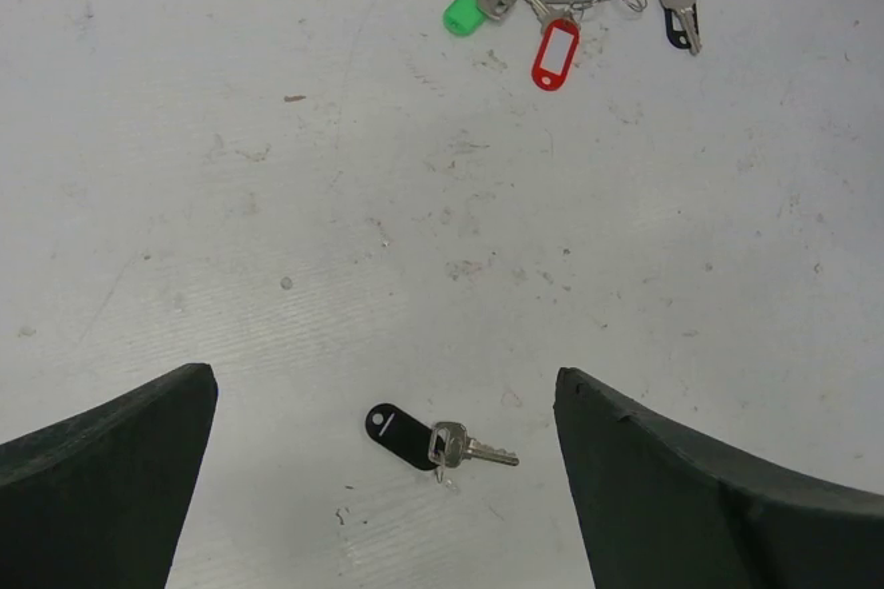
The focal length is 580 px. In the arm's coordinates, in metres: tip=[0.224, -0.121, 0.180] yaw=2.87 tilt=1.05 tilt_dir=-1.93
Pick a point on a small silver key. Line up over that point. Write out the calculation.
Small silver key: at (462, 449)
Where the gripper would land: (347, 388)
Gap right in the image ≈ 0.065 m
Gap up in the image ≈ -0.033 m
Image right, in the arm's axes = (cos(yaw), sin(yaw)) = (cos(2.87), sin(2.87)) = (-0.963, 0.268)
Image up, in the arm's axes = (-sin(yaw), cos(yaw)) = (-0.268, -0.963)
Move = gap right * image right + gap up * image up = 0.065 * (-0.963, 0.268) + (-0.033) * (-0.268, -0.963) = (-0.054, 0.049) m
New position = tip + move = (0.224, -0.121) + (-0.054, 0.049) = (0.170, -0.072) m
Distance to move = sqrt((-0.054)^2 + 0.049^2) = 0.073 m
Lined up to begin with (within 0.02 m)? 0.073 >= 0.02, so no
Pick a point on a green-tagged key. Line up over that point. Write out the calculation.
Green-tagged key: at (462, 19)
Where the gripper would land: (347, 388)
Gap right in the image ≈ 0.065 m
Gap up in the image ≈ 0.229 m
Image right, in the arm's axes = (cos(yaw), sin(yaw)) = (cos(2.87), sin(2.87)) = (-0.963, 0.268)
Image up, in the arm's axes = (-sin(yaw), cos(yaw)) = (-0.268, -0.963)
Move = gap right * image right + gap up * image up = 0.065 * (-0.963, 0.268) + 0.229 * (-0.268, -0.963) = (-0.124, -0.203) m
New position = tip + move = (0.224, -0.121) + (-0.124, -0.203) = (0.100, -0.324) m
Distance to move = sqrt((-0.124)^2 + (-0.203)^2) = 0.238 m
Lined up to begin with (within 0.02 m)? 0.238 >= 0.02, so no
